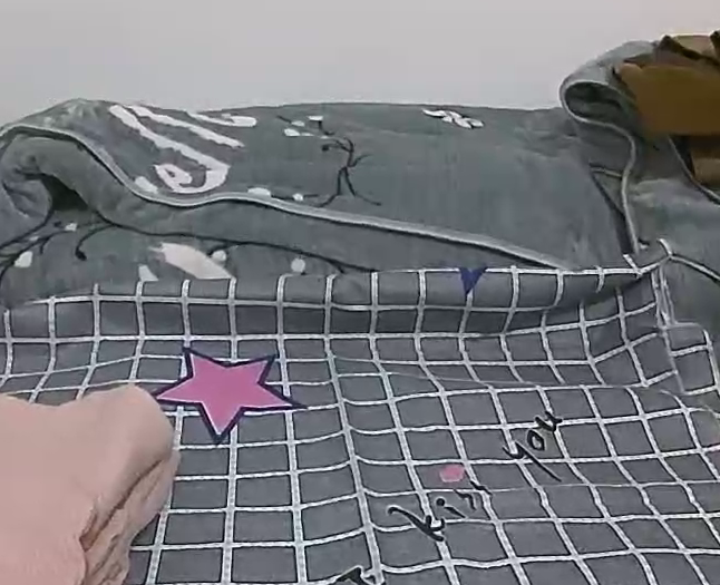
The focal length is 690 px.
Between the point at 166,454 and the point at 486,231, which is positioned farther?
the point at 486,231

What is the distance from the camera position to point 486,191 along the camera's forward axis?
69.5 cm

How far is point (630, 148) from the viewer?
68.8cm

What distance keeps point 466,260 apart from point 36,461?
0.418 meters

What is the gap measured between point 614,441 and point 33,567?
0.434 meters

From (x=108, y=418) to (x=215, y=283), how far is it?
0.232 m

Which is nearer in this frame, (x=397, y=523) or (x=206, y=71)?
(x=397, y=523)

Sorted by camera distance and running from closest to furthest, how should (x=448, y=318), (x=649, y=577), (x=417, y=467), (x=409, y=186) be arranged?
1. (x=649, y=577)
2. (x=417, y=467)
3. (x=448, y=318)
4. (x=409, y=186)

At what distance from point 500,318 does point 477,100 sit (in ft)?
1.562

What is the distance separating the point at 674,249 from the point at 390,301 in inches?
11.53

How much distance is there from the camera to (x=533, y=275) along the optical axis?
617 mm

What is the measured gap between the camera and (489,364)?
0.626 metres

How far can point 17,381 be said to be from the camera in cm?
54.6

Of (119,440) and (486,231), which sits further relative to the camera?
(486,231)

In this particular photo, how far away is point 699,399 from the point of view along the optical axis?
57.9 centimetres

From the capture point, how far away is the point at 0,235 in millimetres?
623

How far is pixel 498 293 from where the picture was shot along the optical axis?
0.617 m

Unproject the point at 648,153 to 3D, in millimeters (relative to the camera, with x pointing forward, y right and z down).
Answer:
(681, 312, -157)

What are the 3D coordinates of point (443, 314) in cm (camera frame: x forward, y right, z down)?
(62.8, 7.6, 1.8)

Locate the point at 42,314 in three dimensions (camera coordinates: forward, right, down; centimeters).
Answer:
(58.3, -28.8, 1.4)

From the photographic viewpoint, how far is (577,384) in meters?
0.603

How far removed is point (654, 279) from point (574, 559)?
342 mm

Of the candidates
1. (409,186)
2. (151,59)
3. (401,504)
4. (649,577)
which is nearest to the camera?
(649,577)
